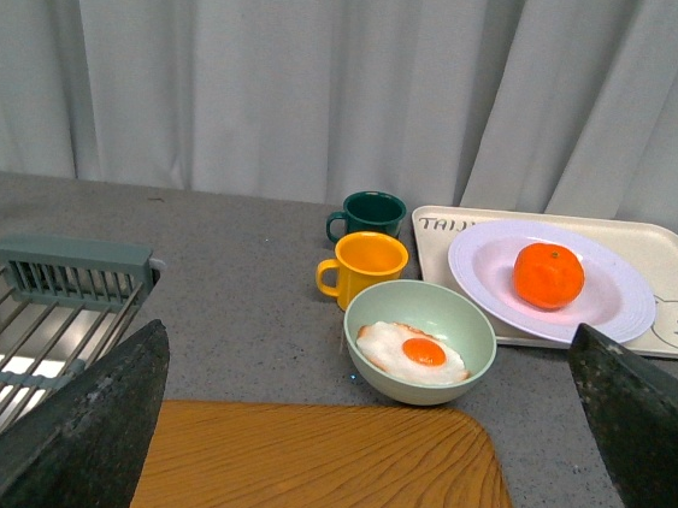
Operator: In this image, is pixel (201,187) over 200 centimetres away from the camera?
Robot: No.
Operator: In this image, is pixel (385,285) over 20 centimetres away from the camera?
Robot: Yes.
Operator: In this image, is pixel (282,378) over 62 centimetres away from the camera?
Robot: No.
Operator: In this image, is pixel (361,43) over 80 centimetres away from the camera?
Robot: No.
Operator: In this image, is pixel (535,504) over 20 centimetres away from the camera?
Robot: Yes.
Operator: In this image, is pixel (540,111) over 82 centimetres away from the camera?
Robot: No.
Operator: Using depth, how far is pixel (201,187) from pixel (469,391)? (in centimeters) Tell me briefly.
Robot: Looks like 49.5 centimetres.
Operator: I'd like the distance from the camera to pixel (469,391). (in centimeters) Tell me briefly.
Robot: Approximately 45.0 centimetres.
